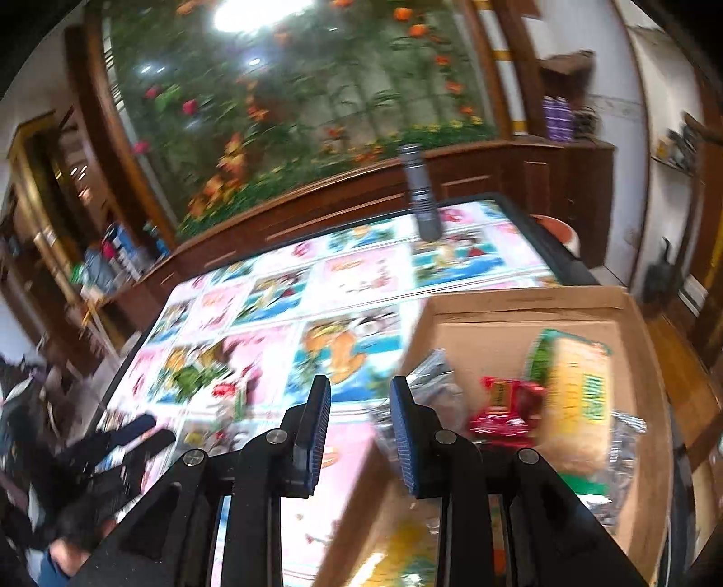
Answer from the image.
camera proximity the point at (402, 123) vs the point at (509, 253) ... the point at (509, 253)
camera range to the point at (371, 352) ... 0.287m
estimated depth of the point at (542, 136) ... 0.918m
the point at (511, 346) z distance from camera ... 0.220m
